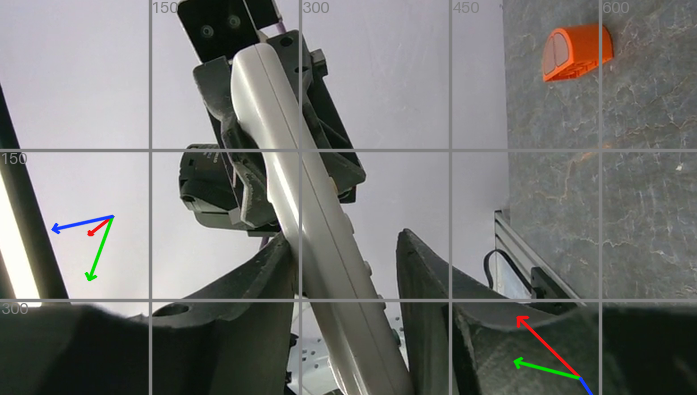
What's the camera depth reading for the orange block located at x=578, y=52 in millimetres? 308 mm
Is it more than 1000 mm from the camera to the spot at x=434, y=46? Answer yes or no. No
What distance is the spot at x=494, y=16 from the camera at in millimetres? 636 mm
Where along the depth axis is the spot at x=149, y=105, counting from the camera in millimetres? 729 mm
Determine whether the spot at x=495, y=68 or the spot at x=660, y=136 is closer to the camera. The spot at x=660, y=136
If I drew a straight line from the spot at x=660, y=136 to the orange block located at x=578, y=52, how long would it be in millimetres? 94 mm
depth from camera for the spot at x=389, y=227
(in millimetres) 745 mm
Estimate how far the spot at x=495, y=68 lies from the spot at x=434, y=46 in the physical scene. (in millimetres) 111 mm
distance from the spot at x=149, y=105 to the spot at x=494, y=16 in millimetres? 641 mm
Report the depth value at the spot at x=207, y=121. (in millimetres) 728 mm
